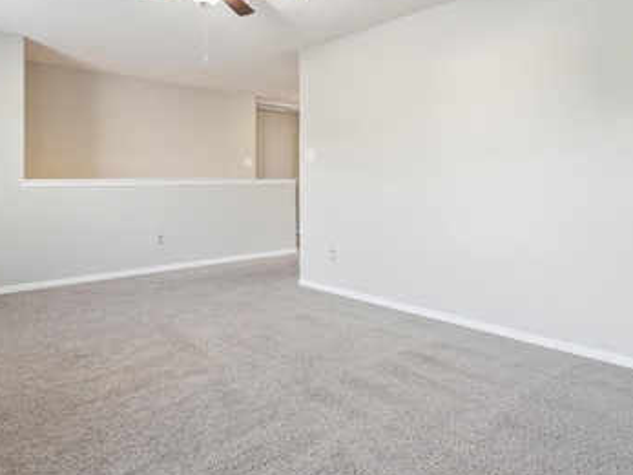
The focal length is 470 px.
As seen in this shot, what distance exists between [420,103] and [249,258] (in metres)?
3.84

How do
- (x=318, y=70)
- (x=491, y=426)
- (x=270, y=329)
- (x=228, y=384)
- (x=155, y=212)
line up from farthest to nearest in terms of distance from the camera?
(x=155, y=212)
(x=318, y=70)
(x=270, y=329)
(x=228, y=384)
(x=491, y=426)

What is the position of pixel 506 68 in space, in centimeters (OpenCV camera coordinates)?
(136, -120, 307)

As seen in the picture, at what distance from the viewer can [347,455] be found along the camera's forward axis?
6.51ft

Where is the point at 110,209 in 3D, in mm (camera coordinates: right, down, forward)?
(-2288, -367, 5747)

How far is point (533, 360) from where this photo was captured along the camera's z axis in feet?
9.27

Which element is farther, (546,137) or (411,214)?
(411,214)

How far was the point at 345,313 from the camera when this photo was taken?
403 cm

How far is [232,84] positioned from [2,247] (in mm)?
3481

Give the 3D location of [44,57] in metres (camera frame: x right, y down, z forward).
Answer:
(-3.05, -2.10, 5.68)

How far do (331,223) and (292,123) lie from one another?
498 cm

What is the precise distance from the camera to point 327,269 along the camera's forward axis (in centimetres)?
486

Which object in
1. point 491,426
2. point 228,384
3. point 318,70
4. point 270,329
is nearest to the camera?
point 491,426

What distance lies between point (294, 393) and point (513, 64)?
8.30 ft

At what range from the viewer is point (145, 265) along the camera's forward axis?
605 centimetres

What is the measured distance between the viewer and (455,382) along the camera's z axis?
260cm

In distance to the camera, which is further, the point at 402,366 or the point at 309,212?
the point at 309,212

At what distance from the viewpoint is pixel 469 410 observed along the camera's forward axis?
2.28 meters

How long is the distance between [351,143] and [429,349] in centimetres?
215

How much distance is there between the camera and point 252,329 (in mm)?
3693

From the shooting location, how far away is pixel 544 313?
3.04m

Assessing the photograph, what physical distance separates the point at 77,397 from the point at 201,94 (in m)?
5.53

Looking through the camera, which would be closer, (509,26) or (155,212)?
(509,26)
